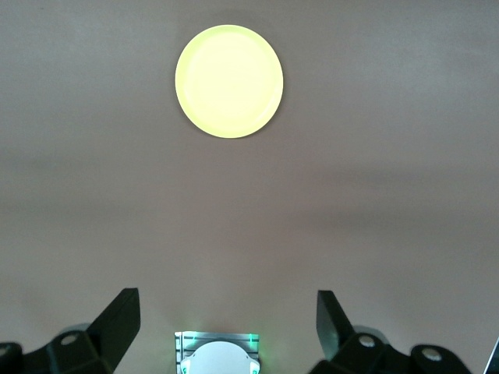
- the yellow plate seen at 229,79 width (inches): 7
